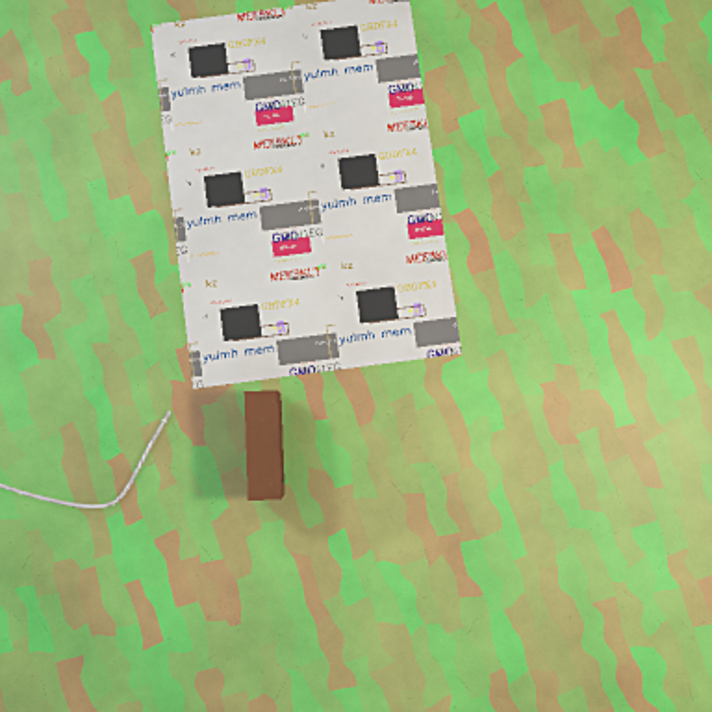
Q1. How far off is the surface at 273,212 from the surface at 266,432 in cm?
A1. 18.1

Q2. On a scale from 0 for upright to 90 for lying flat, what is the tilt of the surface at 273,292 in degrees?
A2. 90

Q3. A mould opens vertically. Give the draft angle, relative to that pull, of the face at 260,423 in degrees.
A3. 90

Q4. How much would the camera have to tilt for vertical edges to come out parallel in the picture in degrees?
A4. 84

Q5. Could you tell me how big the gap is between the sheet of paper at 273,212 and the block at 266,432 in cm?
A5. 1.1

